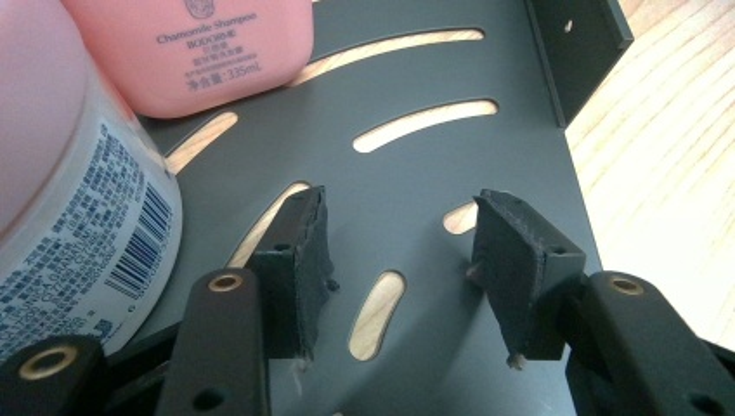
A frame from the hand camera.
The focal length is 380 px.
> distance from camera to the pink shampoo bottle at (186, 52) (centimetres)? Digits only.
10.4
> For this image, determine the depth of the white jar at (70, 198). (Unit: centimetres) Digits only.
6.4
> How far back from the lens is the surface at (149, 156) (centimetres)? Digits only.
9.3
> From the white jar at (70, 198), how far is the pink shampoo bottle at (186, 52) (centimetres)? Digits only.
5.8
